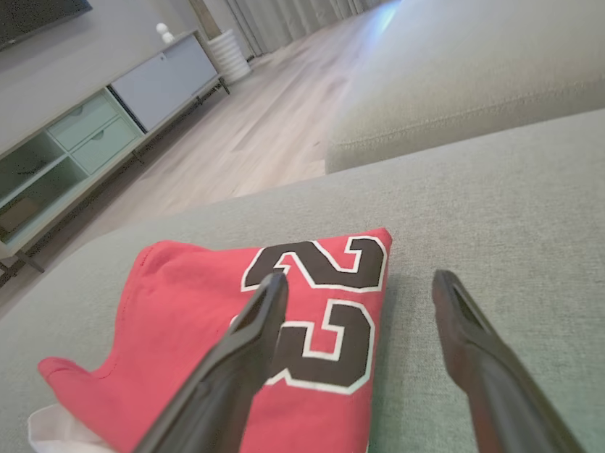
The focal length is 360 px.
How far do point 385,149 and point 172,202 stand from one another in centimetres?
141.2

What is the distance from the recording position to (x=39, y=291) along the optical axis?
0.523 meters

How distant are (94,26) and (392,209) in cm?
296.3

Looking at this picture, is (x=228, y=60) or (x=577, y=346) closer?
(x=577, y=346)

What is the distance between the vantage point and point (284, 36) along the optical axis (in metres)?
3.633

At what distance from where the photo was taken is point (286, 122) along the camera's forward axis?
6.006ft

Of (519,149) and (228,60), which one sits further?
(228,60)

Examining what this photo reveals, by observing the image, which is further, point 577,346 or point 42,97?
point 42,97

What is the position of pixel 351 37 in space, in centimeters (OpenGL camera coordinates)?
(35.8, 135.2, -262.5)

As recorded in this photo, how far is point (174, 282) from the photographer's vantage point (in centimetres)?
25.4

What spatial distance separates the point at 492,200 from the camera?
219 mm

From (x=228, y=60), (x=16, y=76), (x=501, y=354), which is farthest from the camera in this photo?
(x=228, y=60)

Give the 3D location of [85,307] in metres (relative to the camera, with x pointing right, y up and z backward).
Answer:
(-0.221, -0.084, -0.391)

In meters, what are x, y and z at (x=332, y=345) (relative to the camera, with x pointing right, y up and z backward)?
(0.013, -0.052, -0.151)

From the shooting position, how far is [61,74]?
2.333 metres

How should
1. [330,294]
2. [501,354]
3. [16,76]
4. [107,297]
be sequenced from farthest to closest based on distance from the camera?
[16,76] → [107,297] → [330,294] → [501,354]

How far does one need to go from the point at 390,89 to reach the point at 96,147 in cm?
201.9

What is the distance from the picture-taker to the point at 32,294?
0.532m

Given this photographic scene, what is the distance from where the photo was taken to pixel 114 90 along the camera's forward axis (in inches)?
87.21

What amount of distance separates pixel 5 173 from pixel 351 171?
213.5 cm

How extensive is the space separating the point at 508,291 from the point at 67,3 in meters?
2.977

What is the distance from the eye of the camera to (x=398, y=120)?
0.475m

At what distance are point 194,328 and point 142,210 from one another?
1743 millimetres
